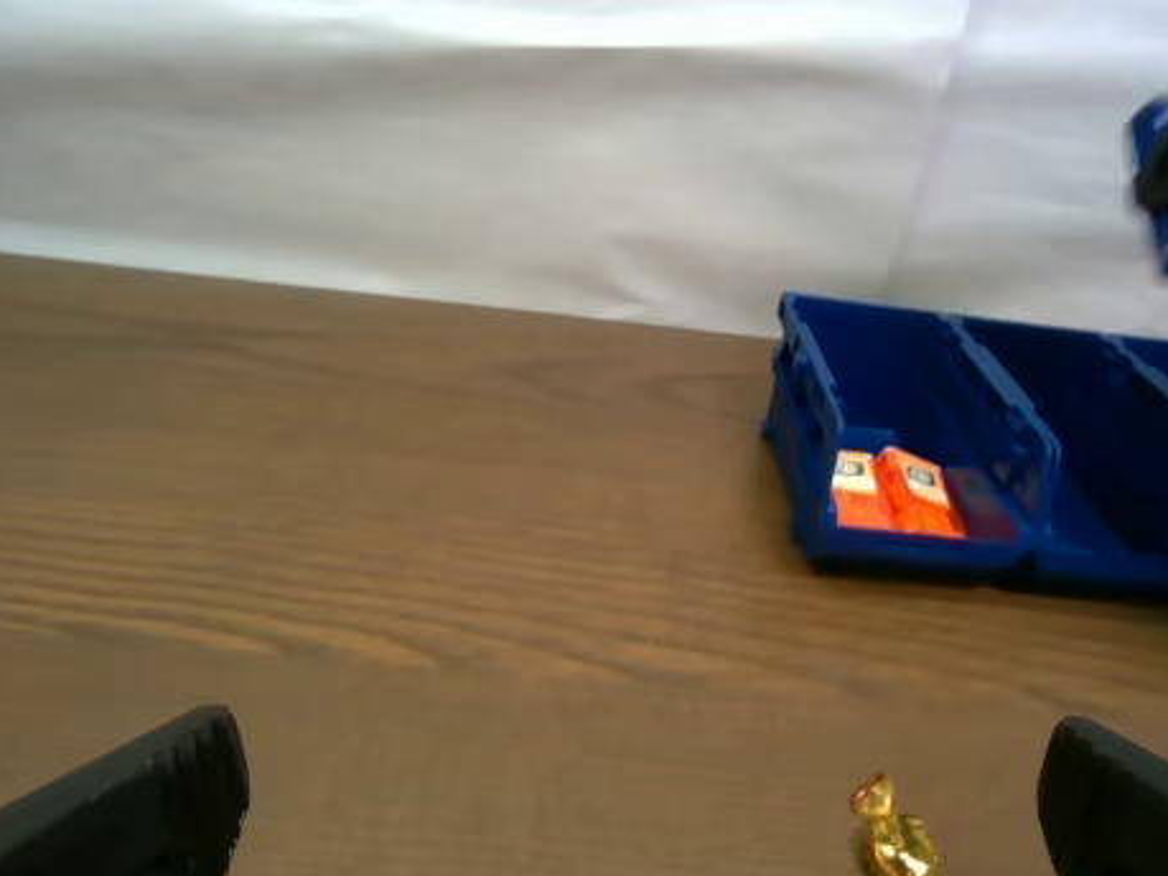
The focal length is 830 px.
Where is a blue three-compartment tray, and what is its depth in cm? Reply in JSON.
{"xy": [1161, 469], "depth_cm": 41.9}
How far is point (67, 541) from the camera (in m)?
0.344
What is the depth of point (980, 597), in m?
0.393
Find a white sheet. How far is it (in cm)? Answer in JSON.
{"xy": [584, 156], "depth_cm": 55.1}
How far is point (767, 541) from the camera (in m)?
0.408
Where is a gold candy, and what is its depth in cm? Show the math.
Location: (902, 854)
Edges: (867, 870), (921, 828)
Span in pixels = sqrt((921 - 867)^2 + (870 - 828)^2) = 68 px
Real span: about 2.3 cm
Depth = focal length * real span / span in pixels = 830 * 2.3 / 68 = 28.1 cm
